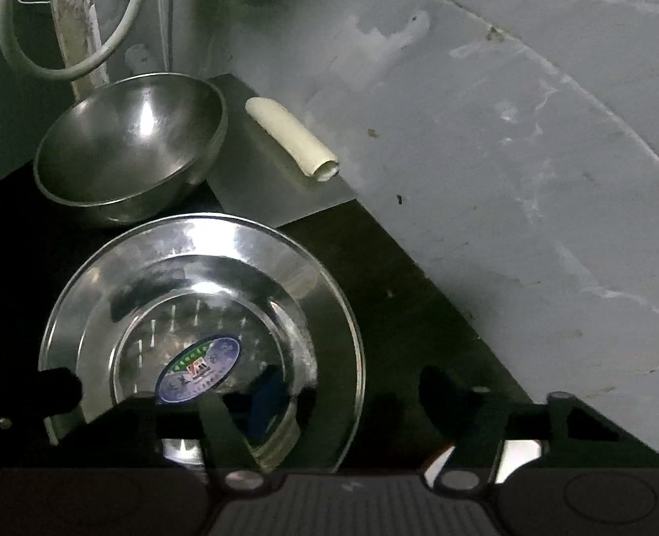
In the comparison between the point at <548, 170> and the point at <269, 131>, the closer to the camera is the point at <548, 170>.
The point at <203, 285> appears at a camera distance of 19 cm.
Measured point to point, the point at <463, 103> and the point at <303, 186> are 12 cm apart.
